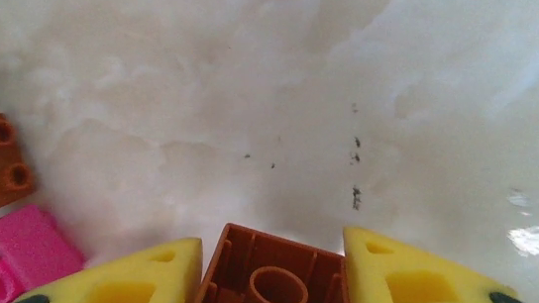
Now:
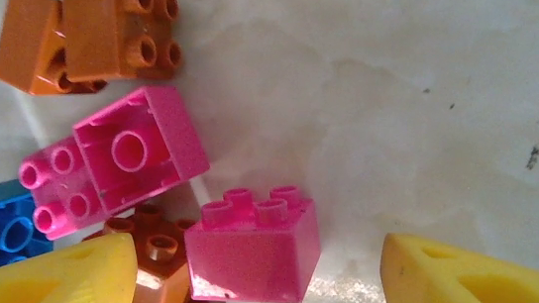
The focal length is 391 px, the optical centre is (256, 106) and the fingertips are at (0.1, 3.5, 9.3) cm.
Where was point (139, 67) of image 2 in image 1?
out of view
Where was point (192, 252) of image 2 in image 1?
out of view
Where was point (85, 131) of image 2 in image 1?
out of view
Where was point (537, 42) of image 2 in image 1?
[326, 88]
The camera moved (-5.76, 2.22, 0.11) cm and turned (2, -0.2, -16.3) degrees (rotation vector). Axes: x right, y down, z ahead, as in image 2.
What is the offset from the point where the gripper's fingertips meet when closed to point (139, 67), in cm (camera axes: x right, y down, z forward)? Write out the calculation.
In image 1: out of view, so can't triangulate
Estimated depth ~ 11.9 cm
Right of the camera = (x - centre x) * depth / focal length = (139 - 256) * 11.9 / 391 = -3.6 cm
Down from the camera = (y - centre y) * depth / focal length = (67 - 106) * 11.9 / 391 = -1.2 cm
Offset = (right, down, depth) - fingertips = (-3.6, -1.2, 11.9) - (0.1, 3.5, 9.3) = (-3.7, -4.7, 2.6) cm
Between the fingers? no
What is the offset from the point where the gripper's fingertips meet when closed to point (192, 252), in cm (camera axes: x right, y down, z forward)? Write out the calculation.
In image 1: out of view, so can't triangulate
Estimated depth ~ 10.6 cm
Right of the camera = (x - centre x) * depth / focal length = (192 - 256) * 10.6 / 391 = -1.7 cm
Down from the camera = (y - centre y) * depth / focal length = (252 - 106) * 10.6 / 391 = 4.0 cm
Offset = (right, down, depth) - fingertips = (-1.7, 4.0, 10.6) - (0.1, 3.5, 9.3) = (-1.8, 0.5, 1.3) cm
Between the fingers? maybe
